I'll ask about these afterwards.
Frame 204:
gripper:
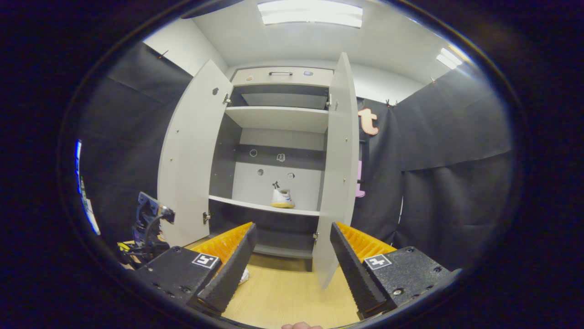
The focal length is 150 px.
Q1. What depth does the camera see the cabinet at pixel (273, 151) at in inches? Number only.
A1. 31.3

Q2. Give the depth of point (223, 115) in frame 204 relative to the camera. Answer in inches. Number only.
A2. 22.5

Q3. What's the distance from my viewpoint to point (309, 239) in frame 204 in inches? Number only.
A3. 24.1

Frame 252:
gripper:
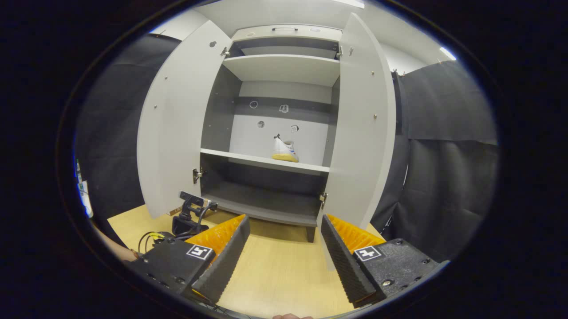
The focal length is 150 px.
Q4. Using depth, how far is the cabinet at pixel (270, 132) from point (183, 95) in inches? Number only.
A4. 18.0

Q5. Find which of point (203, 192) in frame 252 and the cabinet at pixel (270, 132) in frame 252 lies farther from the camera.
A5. cabinet at pixel (270, 132) in frame 252

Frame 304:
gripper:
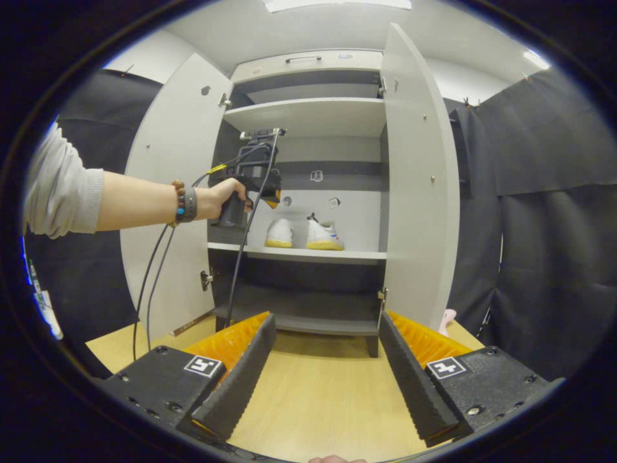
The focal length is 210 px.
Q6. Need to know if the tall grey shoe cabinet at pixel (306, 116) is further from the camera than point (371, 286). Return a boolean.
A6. false

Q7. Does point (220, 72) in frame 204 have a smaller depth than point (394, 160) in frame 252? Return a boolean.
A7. true

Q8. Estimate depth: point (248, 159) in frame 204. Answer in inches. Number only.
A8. 31.1

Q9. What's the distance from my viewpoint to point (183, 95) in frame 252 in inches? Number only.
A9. 11.2

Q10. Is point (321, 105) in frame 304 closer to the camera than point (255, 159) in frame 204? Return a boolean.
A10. true

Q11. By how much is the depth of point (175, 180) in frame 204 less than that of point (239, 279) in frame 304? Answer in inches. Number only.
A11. 14.1

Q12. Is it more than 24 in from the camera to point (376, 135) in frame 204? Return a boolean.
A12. true

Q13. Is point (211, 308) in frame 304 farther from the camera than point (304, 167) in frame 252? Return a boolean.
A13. true

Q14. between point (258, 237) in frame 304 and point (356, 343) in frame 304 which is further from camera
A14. point (258, 237) in frame 304

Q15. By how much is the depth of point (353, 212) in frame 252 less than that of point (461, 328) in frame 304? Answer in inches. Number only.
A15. 11.0

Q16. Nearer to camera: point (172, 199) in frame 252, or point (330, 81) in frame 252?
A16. point (172, 199) in frame 252

